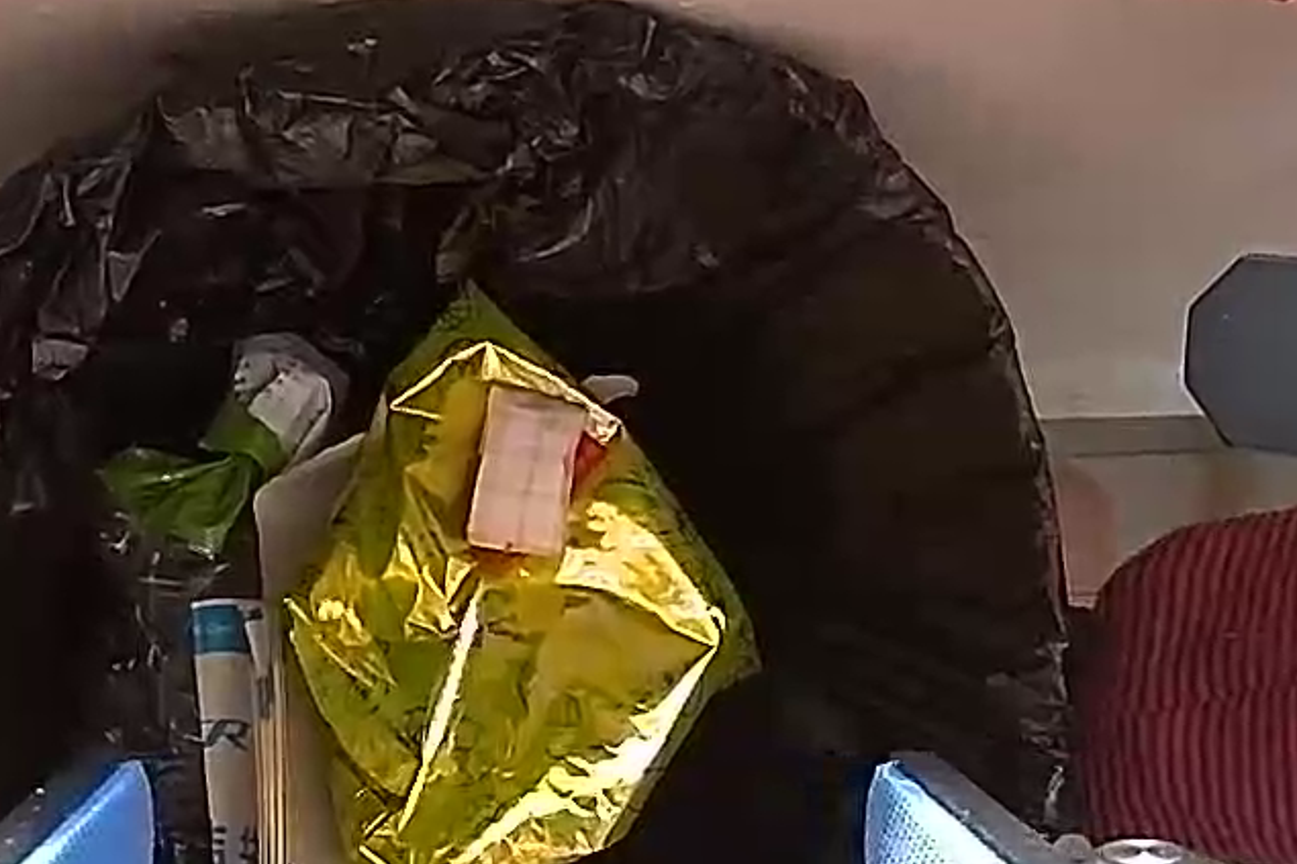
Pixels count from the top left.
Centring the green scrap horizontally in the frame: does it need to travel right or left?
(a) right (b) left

(a)

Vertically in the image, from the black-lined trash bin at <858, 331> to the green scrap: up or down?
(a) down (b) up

(a)

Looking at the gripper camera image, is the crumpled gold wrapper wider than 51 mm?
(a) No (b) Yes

(b)

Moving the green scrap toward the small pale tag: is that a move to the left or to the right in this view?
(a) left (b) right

(b)

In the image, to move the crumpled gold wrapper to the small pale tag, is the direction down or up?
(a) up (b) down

(a)

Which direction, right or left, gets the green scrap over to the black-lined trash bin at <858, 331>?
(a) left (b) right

(b)

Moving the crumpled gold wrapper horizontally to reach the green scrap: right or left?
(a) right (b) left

(b)

